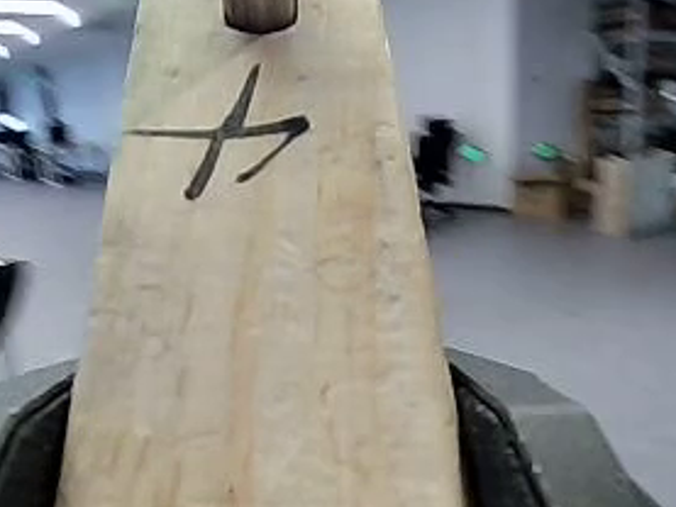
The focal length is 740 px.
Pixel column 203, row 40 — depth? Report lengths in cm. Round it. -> About 11 centimeters.
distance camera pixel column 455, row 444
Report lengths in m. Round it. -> About 0.08 meters.
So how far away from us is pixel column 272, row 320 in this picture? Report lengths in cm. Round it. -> About 8 centimeters.
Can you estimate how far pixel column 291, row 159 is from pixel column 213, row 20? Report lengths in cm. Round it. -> About 3 centimeters.
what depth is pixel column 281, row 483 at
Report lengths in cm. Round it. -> About 7 centimeters.
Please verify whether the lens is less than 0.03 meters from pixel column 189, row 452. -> Nope.
